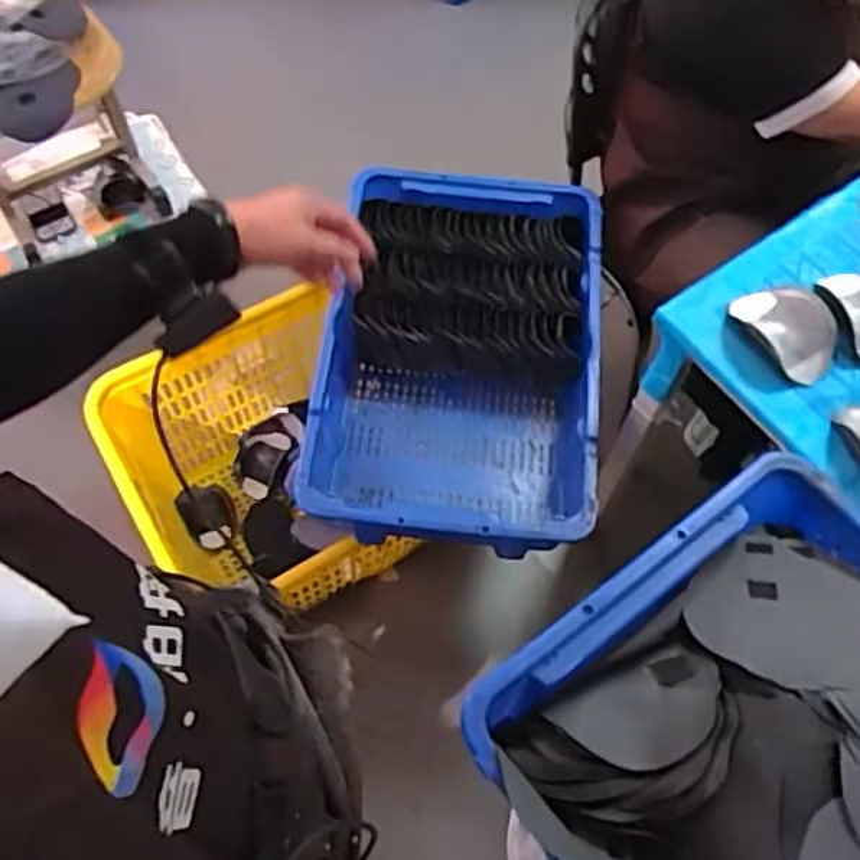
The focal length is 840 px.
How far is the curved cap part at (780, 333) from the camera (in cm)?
109.1
